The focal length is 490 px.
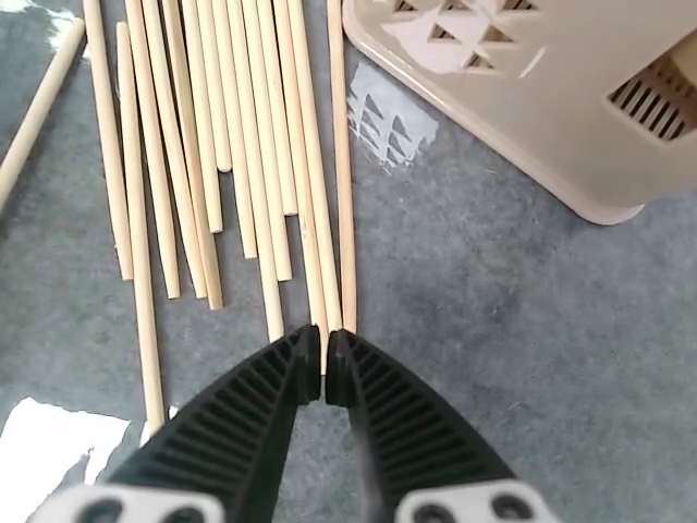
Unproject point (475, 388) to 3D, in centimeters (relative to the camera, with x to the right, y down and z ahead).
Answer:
(4.4, 4.8, 18.7)

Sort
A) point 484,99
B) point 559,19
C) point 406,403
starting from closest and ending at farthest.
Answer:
point 406,403 → point 559,19 → point 484,99

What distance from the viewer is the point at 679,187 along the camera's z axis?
0.157m

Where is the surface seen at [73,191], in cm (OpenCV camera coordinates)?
(-10.6, -2.6, 18.2)

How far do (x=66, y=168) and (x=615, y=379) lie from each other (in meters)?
0.224

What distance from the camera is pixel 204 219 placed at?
182 millimetres

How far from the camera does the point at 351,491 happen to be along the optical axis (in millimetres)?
179

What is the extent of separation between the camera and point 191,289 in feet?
0.598

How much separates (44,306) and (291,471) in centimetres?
10.6

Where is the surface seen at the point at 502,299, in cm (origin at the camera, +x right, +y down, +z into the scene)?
(5.6, 1.5, 19.3)

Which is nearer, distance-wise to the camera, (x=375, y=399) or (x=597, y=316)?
(x=375, y=399)

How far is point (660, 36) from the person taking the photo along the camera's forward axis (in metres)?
0.114

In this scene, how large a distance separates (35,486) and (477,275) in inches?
6.92

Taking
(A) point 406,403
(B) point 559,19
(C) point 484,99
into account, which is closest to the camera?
(A) point 406,403

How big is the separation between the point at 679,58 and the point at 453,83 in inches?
3.01

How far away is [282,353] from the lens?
120 mm

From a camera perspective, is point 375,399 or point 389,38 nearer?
point 375,399

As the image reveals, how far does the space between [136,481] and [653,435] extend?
19.0 cm

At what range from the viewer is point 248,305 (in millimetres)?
183

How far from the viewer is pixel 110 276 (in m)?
0.180

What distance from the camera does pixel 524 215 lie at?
198 millimetres

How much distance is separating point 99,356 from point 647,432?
0.682ft

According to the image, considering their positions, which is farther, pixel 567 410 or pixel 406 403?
pixel 567 410
